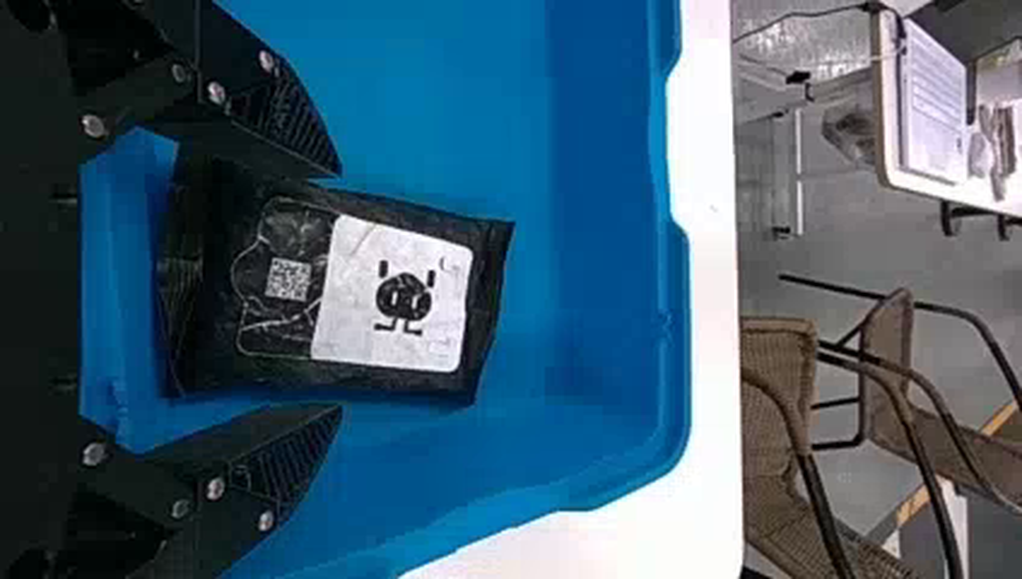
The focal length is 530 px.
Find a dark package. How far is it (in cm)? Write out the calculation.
Position in the image: (331, 285)
Endpoints: (160, 270), (492, 327)
Span in the image = √((492 − 160)² + (327 − 270)²) = 337 px
Real span ≈ 13.2 cm
Depth = focal length × real span / span in the image = 530 × 13.2 / 337 = 20.8 cm
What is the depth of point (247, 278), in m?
0.178
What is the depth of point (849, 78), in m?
0.912
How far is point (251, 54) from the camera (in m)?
0.125
